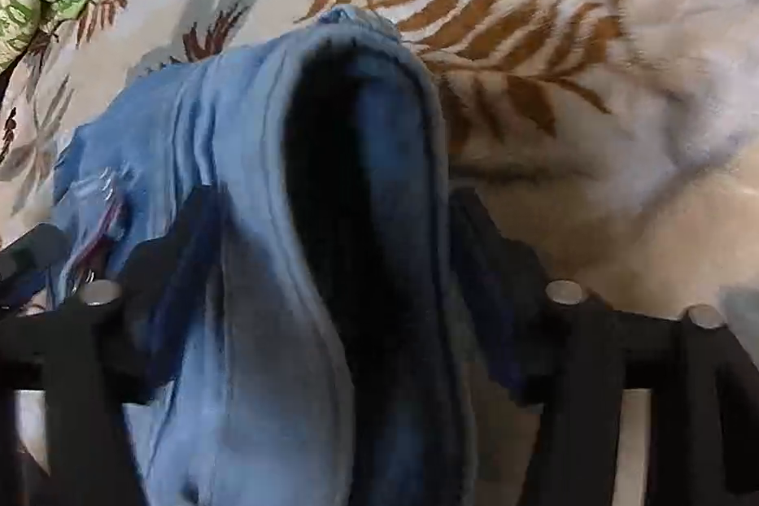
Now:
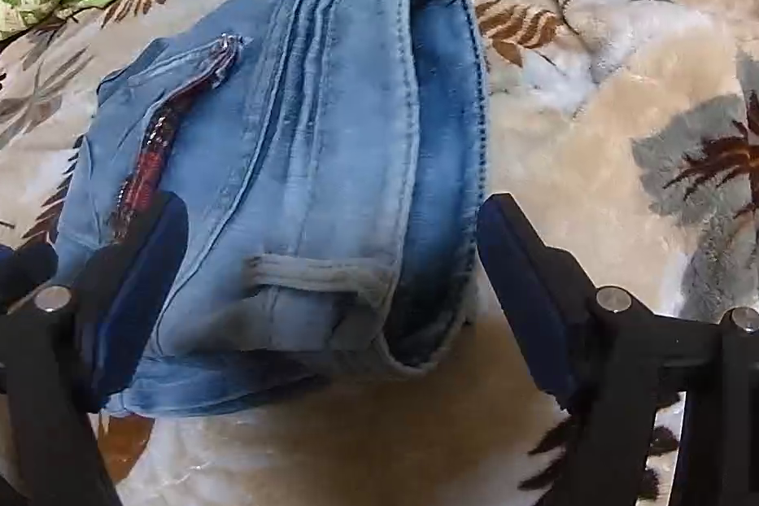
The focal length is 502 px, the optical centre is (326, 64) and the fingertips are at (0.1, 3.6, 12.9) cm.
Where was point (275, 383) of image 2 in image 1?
out of view
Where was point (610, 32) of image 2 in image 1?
[704, 81]
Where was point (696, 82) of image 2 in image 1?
out of view
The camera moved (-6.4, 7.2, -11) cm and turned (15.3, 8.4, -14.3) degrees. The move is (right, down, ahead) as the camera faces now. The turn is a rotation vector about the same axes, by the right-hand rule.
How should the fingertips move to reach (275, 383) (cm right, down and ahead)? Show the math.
Match in image 1: out of view, so can't triangulate
Estimated depth ≈ 17.6 cm
Right of the camera ≈ -2.1 cm
Down from the camera ≈ 13.2 cm
From the fingertips = (right, down, depth) − fingertips = (-2.1, 13.2, 17.6) − (0.1, 3.6, 12.9) = (-2.2, 9.6, 4.7) cm
Between the fingers? no
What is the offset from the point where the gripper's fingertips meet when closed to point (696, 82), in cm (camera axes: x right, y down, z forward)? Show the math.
Match in image 1: out of view, so can't triangulate
Estimated depth ≈ 17.9 cm
Right of the camera ≈ 16.5 cm
Down from the camera ≈ 0.8 cm
From the fingertips = (right, down, depth) − fingertips = (16.5, 0.8, 17.9) − (0.1, 3.6, 12.9) = (16.4, -2.8, 5.0) cm
Between the fingers? no
